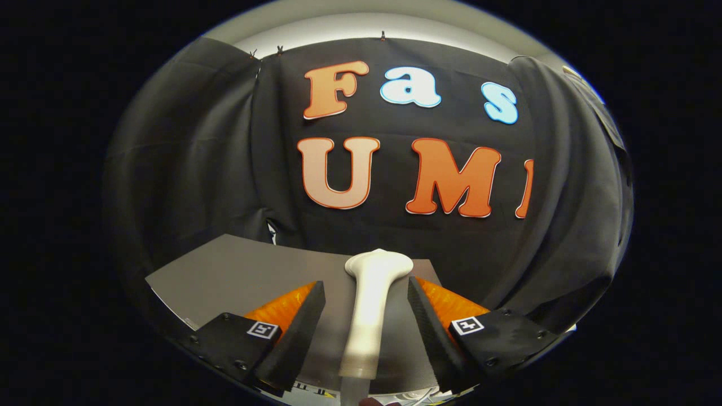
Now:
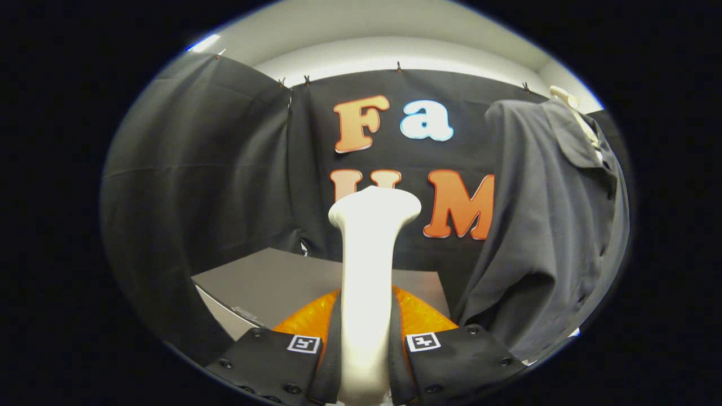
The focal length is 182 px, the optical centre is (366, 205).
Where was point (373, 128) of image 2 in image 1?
[349, 93]
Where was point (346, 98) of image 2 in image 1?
[320, 65]
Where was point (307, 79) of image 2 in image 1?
[279, 49]
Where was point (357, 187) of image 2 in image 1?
[328, 156]
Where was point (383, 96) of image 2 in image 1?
[362, 61]
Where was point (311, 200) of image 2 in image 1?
[276, 175]
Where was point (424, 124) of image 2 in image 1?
[408, 89]
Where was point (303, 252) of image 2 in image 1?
[271, 235]
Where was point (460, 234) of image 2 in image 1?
[447, 211]
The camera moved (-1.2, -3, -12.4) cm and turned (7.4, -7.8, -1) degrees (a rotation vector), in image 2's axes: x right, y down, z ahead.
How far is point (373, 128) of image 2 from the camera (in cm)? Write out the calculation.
Same point in image 1: (349, 93)
Lens distortion: too large to triangulate
Depth by eye ≈ 80.3 cm
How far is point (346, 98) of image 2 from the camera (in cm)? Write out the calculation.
Same point in image 1: (320, 65)
Lens distortion: too large to triangulate
Depth by eye ≈ 80.4 cm
